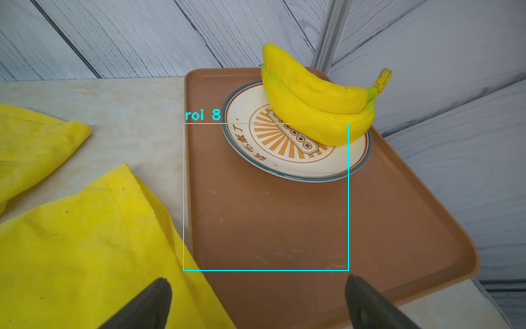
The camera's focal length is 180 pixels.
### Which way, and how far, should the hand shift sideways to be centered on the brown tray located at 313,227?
4.6cm right.

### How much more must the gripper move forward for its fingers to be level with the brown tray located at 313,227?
7.6cm.

